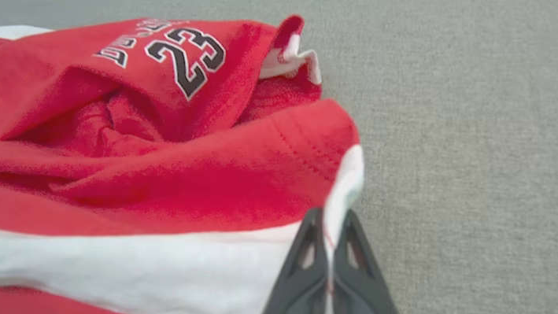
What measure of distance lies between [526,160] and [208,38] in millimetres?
167

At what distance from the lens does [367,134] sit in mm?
200

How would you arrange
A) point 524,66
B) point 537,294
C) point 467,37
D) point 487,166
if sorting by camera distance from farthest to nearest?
point 467,37, point 524,66, point 487,166, point 537,294

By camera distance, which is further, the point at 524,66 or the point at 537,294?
the point at 524,66

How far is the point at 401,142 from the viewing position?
0.634 feet

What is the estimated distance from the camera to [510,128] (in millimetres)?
188

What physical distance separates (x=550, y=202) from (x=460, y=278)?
5.9cm

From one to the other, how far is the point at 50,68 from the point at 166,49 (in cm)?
8.1

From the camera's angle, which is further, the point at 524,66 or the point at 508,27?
the point at 508,27

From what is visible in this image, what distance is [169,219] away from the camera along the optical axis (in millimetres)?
166

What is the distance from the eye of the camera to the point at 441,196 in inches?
6.64

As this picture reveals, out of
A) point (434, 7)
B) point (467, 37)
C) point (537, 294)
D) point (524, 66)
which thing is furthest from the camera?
point (434, 7)

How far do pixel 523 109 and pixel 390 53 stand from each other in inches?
3.47

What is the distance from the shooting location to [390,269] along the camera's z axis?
0.151 metres

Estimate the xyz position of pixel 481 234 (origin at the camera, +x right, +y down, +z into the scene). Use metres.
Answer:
(0.087, 0.033, 0.154)

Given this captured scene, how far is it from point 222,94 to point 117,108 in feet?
0.157

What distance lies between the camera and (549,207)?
6.13 inches

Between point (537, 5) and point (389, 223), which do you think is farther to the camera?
point (537, 5)

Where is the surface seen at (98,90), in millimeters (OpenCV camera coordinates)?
(-77, -28, 181)

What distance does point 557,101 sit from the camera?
19.5 cm

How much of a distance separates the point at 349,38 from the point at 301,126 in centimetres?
14.9

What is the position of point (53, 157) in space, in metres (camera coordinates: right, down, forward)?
(-0.097, 0.001, 0.181)

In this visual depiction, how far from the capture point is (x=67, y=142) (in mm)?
193
